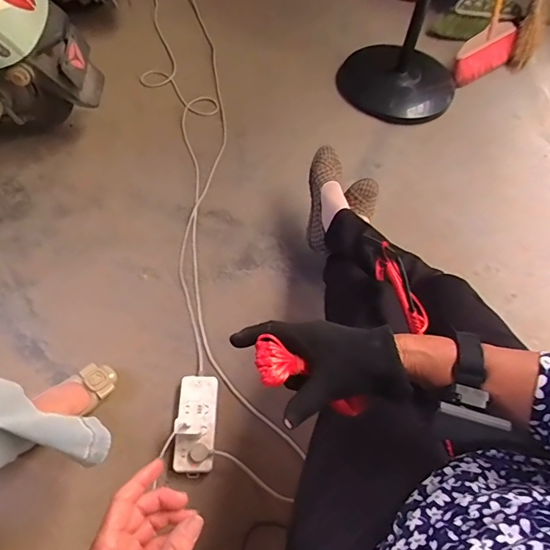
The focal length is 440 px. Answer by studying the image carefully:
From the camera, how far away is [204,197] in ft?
3.93

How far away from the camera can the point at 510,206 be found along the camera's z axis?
107.1cm

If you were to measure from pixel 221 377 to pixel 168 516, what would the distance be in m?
0.54

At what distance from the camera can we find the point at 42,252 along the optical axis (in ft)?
3.64

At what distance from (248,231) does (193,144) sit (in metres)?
0.36

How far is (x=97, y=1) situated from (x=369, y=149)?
1.00 metres

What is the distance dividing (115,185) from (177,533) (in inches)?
40.82

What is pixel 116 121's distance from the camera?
4.265 feet

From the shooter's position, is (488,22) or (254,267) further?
(488,22)

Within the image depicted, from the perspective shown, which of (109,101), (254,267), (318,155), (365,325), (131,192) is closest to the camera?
(365,325)

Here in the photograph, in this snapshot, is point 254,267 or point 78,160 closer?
point 254,267

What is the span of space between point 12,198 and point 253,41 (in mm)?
864

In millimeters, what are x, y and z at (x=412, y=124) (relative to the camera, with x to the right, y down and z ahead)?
(355, -389, 1145)

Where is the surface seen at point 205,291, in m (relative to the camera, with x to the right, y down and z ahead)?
(-0.163, 0.039, 1.042)

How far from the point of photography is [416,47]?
1.26 metres

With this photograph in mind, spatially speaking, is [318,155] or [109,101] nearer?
[318,155]

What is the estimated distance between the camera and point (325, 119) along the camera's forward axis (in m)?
1.28

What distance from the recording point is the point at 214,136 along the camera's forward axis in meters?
1.27

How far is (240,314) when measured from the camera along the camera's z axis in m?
1.03

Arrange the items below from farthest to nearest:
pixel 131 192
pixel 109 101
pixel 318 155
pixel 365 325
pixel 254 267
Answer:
pixel 109 101, pixel 131 192, pixel 254 267, pixel 318 155, pixel 365 325

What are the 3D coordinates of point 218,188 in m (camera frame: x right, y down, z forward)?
(-0.151, -0.234, 1.195)

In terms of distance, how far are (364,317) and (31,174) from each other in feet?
3.43

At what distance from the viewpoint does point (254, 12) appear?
153.8cm
